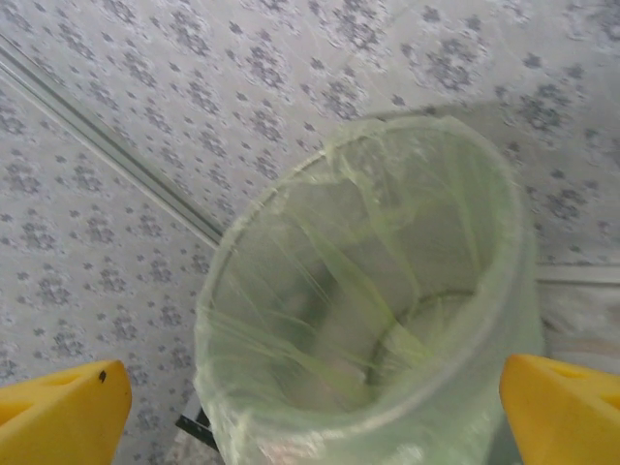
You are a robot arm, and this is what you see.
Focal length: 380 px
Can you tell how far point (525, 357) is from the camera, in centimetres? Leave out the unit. 8.6
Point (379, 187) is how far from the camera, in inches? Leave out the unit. 14.5
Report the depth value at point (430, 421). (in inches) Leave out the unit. 7.3
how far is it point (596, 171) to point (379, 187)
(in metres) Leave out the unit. 0.202
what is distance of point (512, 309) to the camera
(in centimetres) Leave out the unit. 18.8
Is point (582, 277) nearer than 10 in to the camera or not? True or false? False
